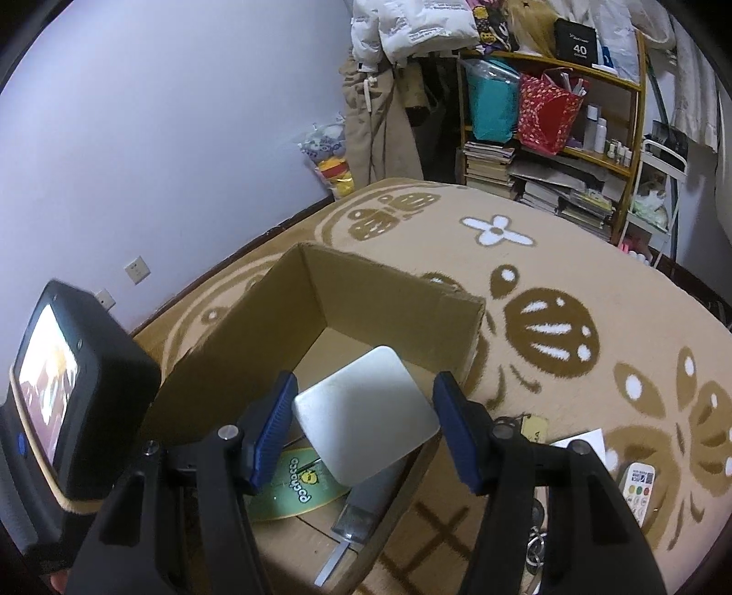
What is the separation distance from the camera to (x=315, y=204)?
1.343m

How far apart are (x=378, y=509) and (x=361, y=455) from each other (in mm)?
102

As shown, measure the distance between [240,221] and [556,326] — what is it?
3.960 ft

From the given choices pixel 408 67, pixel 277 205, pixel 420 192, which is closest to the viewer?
pixel 420 192

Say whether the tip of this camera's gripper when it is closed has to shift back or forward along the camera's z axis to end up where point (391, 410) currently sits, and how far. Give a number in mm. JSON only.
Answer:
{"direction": "back", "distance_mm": 27}

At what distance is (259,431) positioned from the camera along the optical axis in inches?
2.96

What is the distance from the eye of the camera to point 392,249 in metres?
0.378

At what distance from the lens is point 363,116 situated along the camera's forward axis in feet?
3.073

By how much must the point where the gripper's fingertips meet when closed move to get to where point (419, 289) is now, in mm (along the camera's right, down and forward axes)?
(35, -46, 52)

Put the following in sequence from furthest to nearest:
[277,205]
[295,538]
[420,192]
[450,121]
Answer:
[277,205]
[450,121]
[420,192]
[295,538]

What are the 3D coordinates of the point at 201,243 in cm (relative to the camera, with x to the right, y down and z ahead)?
(-68.5, -25.6, 103.0)

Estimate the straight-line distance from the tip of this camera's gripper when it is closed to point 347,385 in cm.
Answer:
2.7

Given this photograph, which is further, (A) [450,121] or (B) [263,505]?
(A) [450,121]

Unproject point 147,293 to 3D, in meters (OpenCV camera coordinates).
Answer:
(-0.907, -0.045, 0.921)

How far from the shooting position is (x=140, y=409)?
6.8 centimetres

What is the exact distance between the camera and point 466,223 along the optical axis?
0.400m

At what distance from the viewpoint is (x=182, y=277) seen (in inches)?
40.39

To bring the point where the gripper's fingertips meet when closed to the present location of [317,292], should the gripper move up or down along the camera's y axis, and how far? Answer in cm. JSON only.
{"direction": "up", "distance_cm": 4.7}

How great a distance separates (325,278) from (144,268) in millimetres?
1076

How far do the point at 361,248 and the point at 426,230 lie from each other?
100 mm

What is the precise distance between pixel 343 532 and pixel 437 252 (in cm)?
32.6

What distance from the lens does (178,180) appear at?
2.734 ft

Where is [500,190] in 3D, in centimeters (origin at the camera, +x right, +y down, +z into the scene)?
(54.5, -45.8, 97.4)

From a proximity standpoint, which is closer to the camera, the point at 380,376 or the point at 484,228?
the point at 380,376

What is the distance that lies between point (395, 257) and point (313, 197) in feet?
3.585

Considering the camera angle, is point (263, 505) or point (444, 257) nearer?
point (263, 505)

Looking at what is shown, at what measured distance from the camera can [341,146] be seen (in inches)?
42.02
